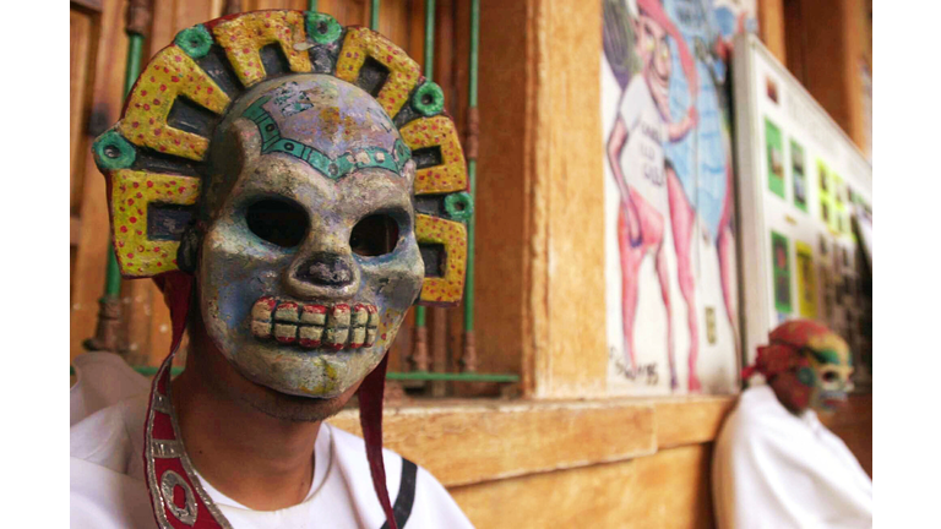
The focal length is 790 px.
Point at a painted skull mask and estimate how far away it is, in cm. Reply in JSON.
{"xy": [308, 235], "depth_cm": 57.9}
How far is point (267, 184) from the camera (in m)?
0.58
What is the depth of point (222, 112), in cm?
62.5
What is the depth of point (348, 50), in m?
0.67
